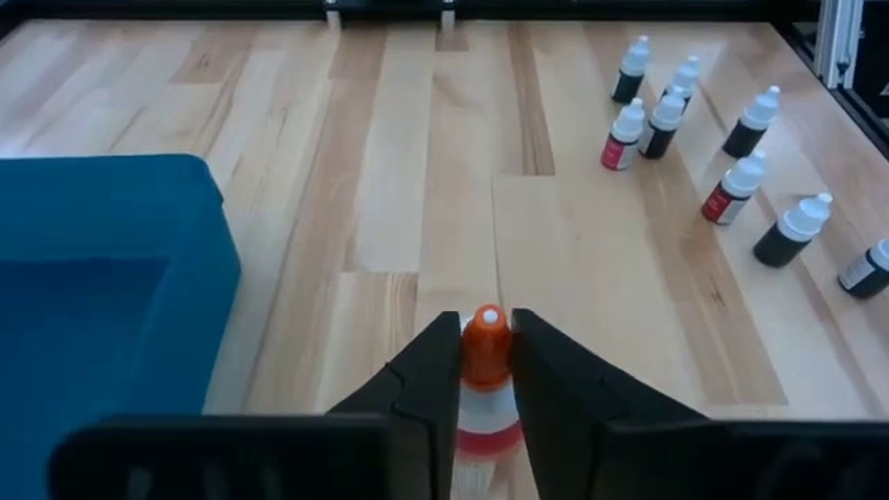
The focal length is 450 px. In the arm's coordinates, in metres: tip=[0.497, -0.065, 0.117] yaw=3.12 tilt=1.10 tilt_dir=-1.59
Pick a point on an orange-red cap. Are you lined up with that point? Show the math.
Orange-red cap: pixel (486, 342)
Where the gripper would land if lowered straight down: (489, 332)
Offset right in the image ≈ -0.002 m
Offset up in the image ≈ -0.007 m
Image right, in the arm's axes = (cos(yaw), sin(yaw)) = (cos(3.12), sin(3.12)) = (-1.000, 0.022)
Image up, in the arm's axes = (-sin(yaw), cos(yaw)) = (-0.022, -1.000)
Move = offset right × image right + offset up × image up = -0.002 × (-1.000, 0.022) + (-0.007) × (-0.022, -1.000) = (0.002, 0.007) m
New position = tip + move = (0.497, -0.065) + (0.002, 0.007) = (0.499, -0.058) m
Length of the move = √(0.002² + 0.007²) = 0.007 m
Lined up (within 0.02 m)? 0.007 < 0.02, so yes
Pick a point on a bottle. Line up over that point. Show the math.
Bottle: pixel (795, 229)
Where the gripper would land if lowered straight down: (489, 332)
Offset right in the image ≈ 0.172 m
Offset up in the image ≈ 0.109 m
Image right, in the arm's axes = (cos(yaw), sin(yaw)) = (cos(3.12), sin(3.12)) = (-1.000, 0.022)
Image up, in the arm's axes = (-sin(yaw), cos(yaw)) = (-0.022, -1.000)
Move = offset right × image right + offset up × image up = 0.172 × (-1.000, 0.022) + 0.109 × (-0.022, -1.000) = (-0.174, -0.105) m
New position = tip + move = (0.497, -0.065) + (-0.174, -0.105) = (0.323, -0.170) m
Length of the move = √((-0.174)² + (-0.105)²) = 0.203 m
Already lined up (within 0.02 m)? 0.203 ≥ 0.02, so no
